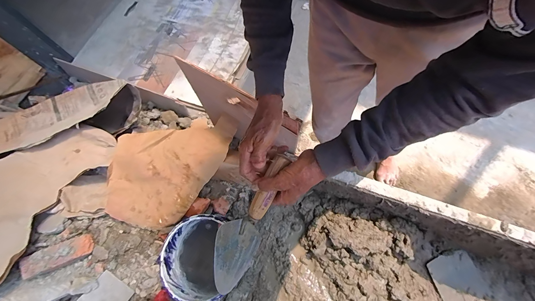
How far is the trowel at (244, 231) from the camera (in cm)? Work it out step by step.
Opposite edges: (279, 153), (219, 293)
Physical span ~ 28.6 cm
Span in the image = sqrt((279 - 219)**2 + (293 - 153)**2) = 152 px
Focal length ~ 230 px
Depth = focal length * physical span / span in the image = 230 * 28.6 / 152 = 43.3 cm
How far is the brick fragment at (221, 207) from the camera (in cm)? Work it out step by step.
Opposite edges: (211, 201), (227, 212)
Physical span ~ 6.2 cm
Span in the image = sqrt((227 - 211)**2 + (212 - 201)**2) = 19 px
Depth = focal length * physical span / span in the image = 230 * 6.2 / 19 = 75.1 cm
